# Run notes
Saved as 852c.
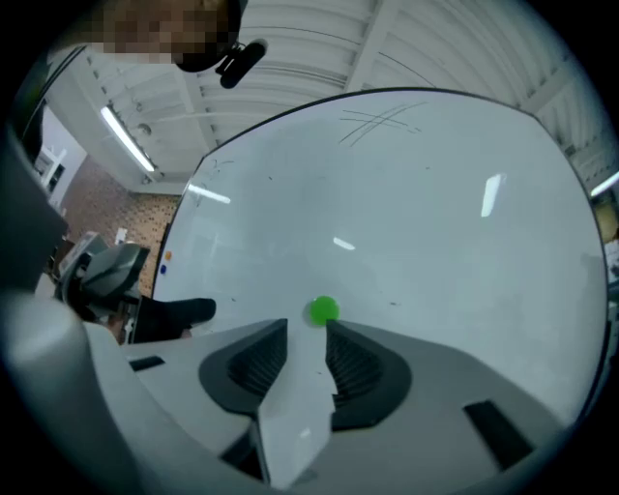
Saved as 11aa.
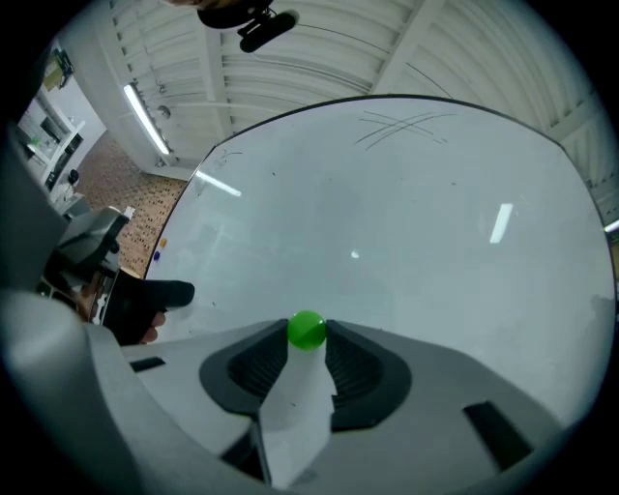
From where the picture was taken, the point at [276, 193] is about 20.1cm away.
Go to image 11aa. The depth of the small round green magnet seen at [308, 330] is 10.5cm.
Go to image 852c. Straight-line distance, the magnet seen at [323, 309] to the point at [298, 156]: 25.2cm.
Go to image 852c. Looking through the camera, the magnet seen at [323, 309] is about 14.5cm away.
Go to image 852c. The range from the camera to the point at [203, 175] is 41.0cm.
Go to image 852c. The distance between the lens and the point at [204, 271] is 24.4cm.
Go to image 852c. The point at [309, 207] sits 19.7cm from the camera.
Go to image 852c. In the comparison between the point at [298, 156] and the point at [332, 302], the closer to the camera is the point at [332, 302].
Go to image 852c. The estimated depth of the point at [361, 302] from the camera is 14.0cm.
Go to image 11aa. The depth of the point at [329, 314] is 12.0cm.
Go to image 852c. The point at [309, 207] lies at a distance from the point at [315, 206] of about 0.8cm.
